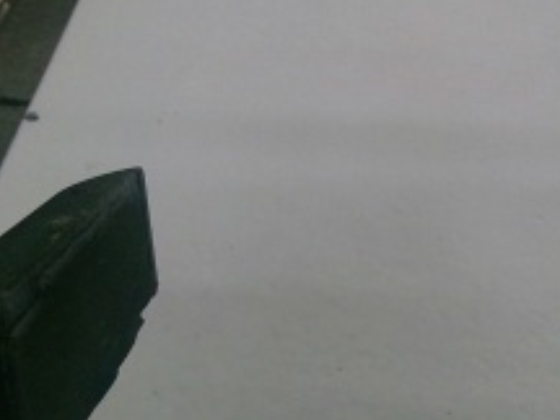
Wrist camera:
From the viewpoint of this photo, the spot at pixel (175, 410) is 13.3 centimeters away.
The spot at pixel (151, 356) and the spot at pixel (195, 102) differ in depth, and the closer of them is the spot at pixel (151, 356).
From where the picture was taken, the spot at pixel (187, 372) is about 13.7 centimeters away.
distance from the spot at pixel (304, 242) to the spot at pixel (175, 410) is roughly 5.1 centimeters
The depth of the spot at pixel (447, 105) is 17.5 centimeters.
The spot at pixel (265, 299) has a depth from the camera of 14.5 centimeters.
